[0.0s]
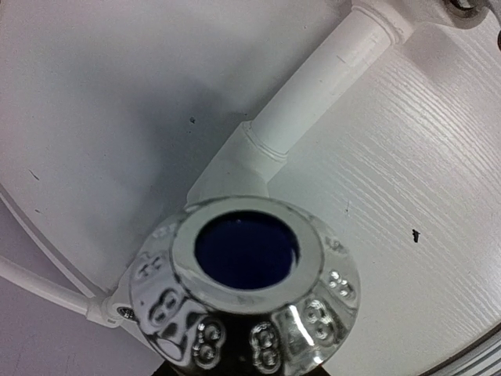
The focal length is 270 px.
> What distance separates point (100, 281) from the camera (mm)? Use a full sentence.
Seen from the camera, point (100, 281) lies at a depth of 304mm.
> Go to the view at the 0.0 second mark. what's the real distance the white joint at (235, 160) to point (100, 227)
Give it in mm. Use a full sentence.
Taking depth into account, the white joint at (235, 160) and point (100, 227) are 191mm apart.
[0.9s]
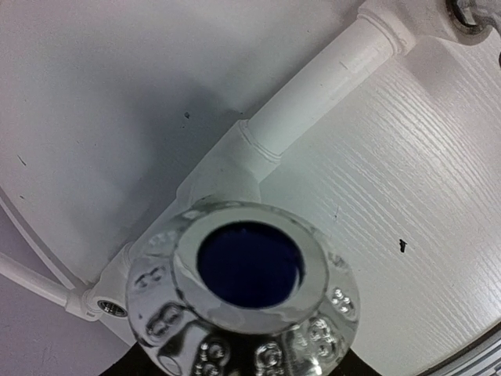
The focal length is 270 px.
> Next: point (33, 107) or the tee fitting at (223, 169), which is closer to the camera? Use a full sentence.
Between point (33, 107) and the tee fitting at (223, 169), the lens is nearest to the tee fitting at (223, 169).
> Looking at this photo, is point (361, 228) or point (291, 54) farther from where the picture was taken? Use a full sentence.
Of the two, point (361, 228) and point (291, 54), the farther is point (361, 228).
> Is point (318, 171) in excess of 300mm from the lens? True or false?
False.
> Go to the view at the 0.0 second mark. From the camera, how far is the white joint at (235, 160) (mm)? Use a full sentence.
The image puts the white joint at (235, 160) at a depth of 149mm.
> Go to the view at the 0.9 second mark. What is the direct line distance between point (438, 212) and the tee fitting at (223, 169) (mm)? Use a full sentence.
The straight-line distance between point (438, 212) and the tee fitting at (223, 169) is 142mm.
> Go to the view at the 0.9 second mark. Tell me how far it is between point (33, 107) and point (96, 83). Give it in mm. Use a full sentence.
The vector from point (33, 107) to point (96, 83) has a length of 116mm.
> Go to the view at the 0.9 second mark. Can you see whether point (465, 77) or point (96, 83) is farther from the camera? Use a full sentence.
Between point (465, 77) and point (96, 83), the more distant from the lens is point (96, 83).
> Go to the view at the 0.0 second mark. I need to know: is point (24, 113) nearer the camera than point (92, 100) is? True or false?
False.
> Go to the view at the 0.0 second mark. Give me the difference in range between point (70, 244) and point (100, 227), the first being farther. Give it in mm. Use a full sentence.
The extra depth of point (70, 244) over point (100, 227) is 43mm.
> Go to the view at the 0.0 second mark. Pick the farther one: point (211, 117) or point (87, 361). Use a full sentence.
Of the two, point (211, 117) and point (87, 361), the farther is point (87, 361).
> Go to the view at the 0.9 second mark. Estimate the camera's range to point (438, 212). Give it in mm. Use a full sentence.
The depth of point (438, 212) is 143mm.
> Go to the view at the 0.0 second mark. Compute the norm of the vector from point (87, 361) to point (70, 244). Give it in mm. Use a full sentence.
A straight line from point (87, 361) to point (70, 244) would be 185mm long.
